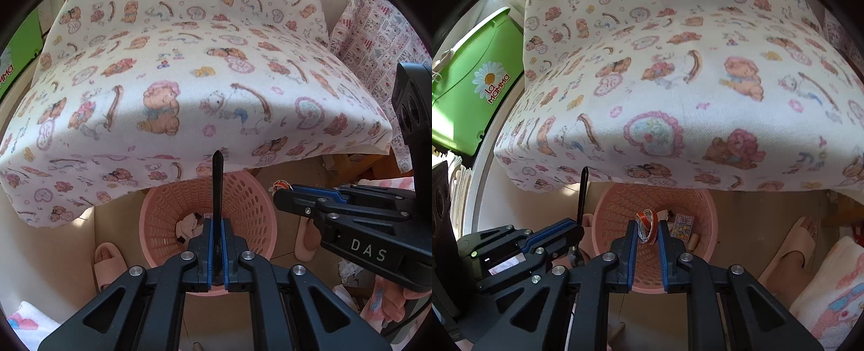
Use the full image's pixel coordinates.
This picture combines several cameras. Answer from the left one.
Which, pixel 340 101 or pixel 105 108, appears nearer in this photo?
pixel 105 108

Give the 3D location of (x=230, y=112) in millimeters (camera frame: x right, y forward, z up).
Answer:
(9, 98, 43)

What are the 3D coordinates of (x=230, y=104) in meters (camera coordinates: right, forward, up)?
(0.010, 0.096, 0.047)

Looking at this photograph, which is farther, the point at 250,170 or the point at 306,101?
the point at 250,170

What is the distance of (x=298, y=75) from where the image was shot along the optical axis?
0.123 metres

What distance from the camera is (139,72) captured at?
100 millimetres

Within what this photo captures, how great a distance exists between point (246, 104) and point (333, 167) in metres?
0.671

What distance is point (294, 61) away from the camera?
138 mm

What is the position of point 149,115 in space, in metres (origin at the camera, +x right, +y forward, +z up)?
(-0.039, 0.089, 0.039)

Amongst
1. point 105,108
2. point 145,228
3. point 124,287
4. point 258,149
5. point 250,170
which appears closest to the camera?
point 124,287

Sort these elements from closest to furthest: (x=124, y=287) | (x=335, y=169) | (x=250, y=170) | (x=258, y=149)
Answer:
(x=124, y=287)
(x=258, y=149)
(x=250, y=170)
(x=335, y=169)

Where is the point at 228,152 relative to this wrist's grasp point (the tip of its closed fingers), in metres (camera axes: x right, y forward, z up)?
(0.011, 0.002, 0.057)

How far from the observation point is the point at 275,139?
0.133 metres

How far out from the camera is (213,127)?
4.16 inches

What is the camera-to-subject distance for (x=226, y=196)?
0.411 meters

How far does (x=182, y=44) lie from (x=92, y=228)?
544mm

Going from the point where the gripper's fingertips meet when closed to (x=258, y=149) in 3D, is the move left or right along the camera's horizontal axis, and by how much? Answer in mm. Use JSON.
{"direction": "right", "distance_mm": 38}

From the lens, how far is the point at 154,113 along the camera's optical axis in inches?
3.51

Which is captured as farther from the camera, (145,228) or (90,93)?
(145,228)

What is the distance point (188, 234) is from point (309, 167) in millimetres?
525

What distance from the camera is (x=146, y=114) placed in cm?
8.8

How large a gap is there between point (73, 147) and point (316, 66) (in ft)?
0.891

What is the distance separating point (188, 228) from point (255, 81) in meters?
0.408

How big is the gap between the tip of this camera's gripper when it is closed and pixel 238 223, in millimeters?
315

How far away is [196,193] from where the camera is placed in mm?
416

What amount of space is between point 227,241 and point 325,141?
0.493ft

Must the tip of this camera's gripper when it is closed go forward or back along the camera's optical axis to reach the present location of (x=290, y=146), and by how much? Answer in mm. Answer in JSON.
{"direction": "forward", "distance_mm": 25}
